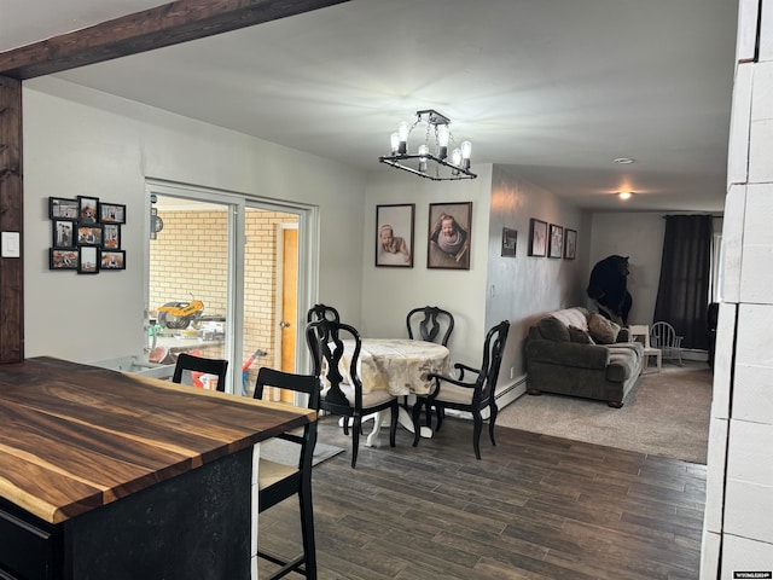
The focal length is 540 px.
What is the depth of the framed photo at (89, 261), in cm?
304.9
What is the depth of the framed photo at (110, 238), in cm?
316.7
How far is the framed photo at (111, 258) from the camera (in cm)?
318.0
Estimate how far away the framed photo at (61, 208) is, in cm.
290.8
